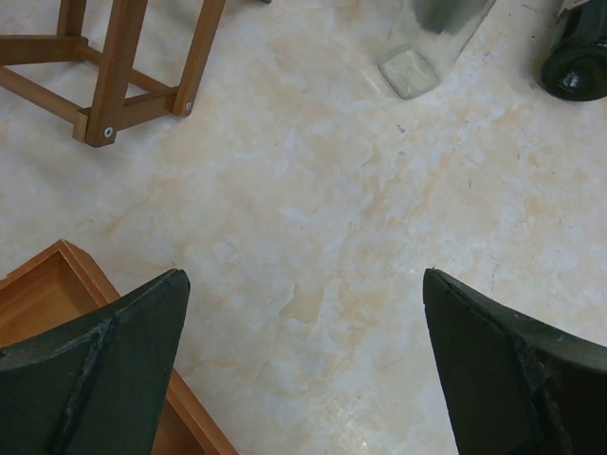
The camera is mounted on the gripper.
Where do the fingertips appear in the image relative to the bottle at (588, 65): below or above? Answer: In the image, the fingertips are below the bottle at (588, 65).
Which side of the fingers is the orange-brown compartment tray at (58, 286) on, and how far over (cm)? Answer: 18.9 cm left or so.
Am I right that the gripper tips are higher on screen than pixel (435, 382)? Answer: Yes.
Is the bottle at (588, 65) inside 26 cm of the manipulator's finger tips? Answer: No
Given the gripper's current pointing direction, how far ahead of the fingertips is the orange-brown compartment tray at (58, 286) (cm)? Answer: 8.5 cm in the pointing direction.
